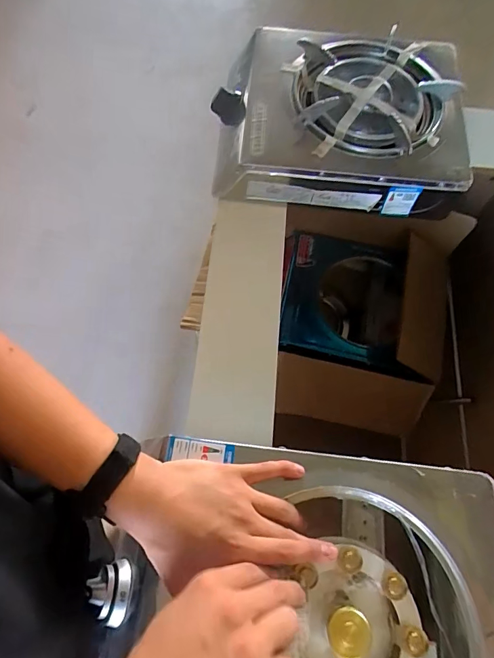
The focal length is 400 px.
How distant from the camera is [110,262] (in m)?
1.967

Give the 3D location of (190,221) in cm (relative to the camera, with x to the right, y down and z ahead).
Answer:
(-22.9, -42.8, 161.6)

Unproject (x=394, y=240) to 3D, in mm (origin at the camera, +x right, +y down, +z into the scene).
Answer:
(343, -206, 946)

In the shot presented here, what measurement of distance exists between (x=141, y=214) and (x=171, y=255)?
0.824 feet

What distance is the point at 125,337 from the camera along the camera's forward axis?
2.164 meters

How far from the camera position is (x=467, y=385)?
3.146 feet

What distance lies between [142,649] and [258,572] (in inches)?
3.88

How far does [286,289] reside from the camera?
3.283ft

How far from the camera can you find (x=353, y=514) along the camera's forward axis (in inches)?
16.47

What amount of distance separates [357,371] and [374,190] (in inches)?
15.86

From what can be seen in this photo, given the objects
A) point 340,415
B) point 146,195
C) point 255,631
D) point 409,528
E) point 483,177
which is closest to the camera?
point 255,631

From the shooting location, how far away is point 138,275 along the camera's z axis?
6.320ft

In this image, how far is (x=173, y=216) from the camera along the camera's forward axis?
1.694m

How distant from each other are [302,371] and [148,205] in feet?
3.994

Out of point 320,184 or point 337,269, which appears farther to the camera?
point 337,269

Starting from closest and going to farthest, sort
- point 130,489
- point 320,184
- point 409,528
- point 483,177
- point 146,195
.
point 130,489
point 409,528
point 320,184
point 483,177
point 146,195

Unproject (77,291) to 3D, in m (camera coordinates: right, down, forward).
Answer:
(-0.895, -0.200, 2.112)

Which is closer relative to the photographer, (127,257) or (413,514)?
(413,514)

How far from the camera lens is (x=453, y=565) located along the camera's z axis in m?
0.364

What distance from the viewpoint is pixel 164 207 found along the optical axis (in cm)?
170.2

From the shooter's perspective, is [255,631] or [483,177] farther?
[483,177]

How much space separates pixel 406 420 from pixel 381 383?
0.367ft
